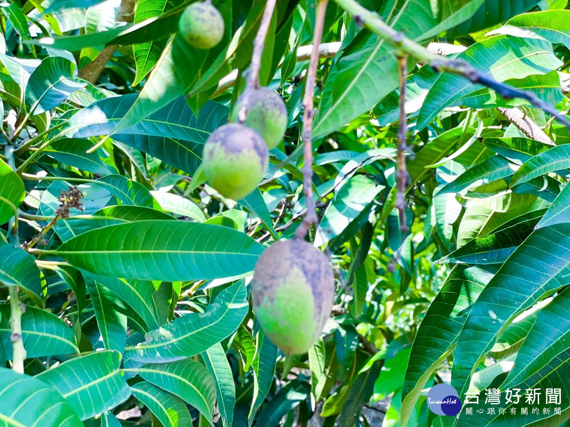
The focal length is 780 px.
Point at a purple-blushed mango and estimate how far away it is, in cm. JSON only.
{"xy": [292, 294], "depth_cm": 67.1}
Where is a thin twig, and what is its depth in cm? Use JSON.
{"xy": [402, 148], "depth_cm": 65.3}
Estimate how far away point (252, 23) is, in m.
0.93
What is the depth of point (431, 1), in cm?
90.8
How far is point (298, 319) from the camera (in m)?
0.67
